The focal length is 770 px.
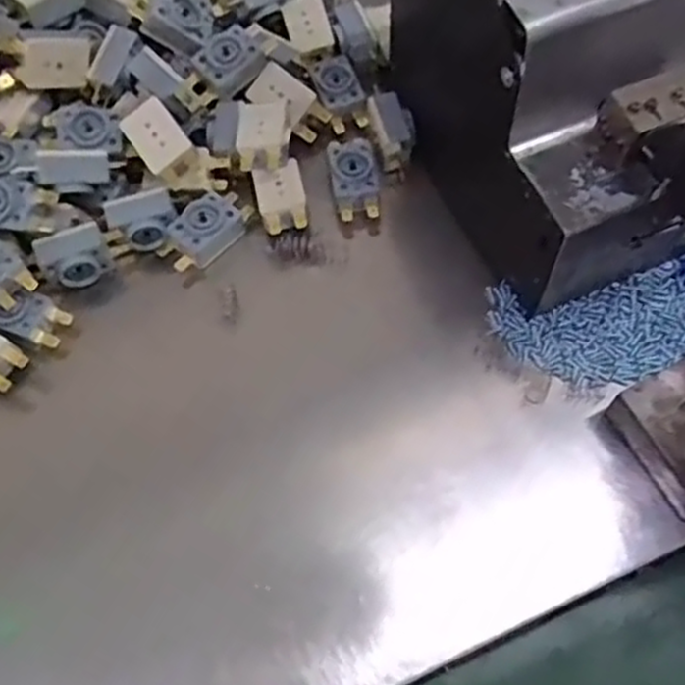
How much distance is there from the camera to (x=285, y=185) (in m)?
0.440

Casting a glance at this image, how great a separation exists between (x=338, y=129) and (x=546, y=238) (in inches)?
6.85

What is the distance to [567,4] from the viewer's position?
32.7cm

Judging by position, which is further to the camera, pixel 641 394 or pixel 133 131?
pixel 133 131

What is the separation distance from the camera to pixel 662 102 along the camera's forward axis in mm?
349

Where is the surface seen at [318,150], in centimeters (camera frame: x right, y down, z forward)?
(-1.6, -12.2, 49.8)

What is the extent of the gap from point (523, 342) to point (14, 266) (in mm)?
272

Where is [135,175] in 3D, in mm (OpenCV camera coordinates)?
(-123, -99, 460)

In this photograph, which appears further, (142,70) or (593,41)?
(142,70)

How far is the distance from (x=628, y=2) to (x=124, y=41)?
0.948 feet

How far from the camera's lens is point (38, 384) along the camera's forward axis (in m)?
0.429

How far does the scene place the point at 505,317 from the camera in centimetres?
42.1

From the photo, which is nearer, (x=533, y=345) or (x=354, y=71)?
(x=533, y=345)

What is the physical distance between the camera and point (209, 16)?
47.8 centimetres

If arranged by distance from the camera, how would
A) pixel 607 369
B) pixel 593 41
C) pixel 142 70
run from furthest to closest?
pixel 142 70 → pixel 607 369 → pixel 593 41

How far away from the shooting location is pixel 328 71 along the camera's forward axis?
1.574 feet

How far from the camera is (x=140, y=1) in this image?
467 mm

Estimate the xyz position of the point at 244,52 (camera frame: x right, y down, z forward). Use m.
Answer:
(-0.057, -0.169, 0.459)

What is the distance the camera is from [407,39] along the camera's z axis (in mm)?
449

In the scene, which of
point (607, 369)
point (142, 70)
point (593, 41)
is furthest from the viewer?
point (142, 70)

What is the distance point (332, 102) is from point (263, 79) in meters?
0.043

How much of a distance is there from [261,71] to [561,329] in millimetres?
231

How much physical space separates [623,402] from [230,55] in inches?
11.60
